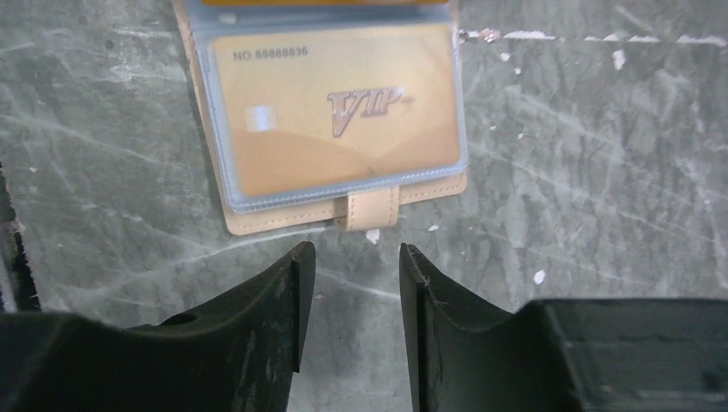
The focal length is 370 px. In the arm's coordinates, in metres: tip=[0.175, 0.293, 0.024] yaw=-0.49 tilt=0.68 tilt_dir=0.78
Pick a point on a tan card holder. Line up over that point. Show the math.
Tan card holder: at (365, 210)
Spot straight below the gripper: (348, 237)
Error right in the image ≈ 0.006 m
Error up in the image ≈ 0.014 m
Image right, in the arm's axes = (cos(yaw), sin(yaw)) = (cos(-0.49), sin(-0.49)) = (0.882, -0.471)
Image up, in the arm's axes = (-sin(yaw), cos(yaw)) = (0.471, 0.882)
Move = error right × image right + error up × image up = 0.006 × (0.882, -0.471) + 0.014 × (0.471, 0.882) = (0.012, 0.010) m
Target = tip + move = (0.175, 0.293) + (0.012, 0.010) = (0.187, 0.303) m
Length of the move = √(0.012² + 0.010²) = 0.016 m
Lined up before the move (within 0.02 m)? 0.016 < 0.02, so yes
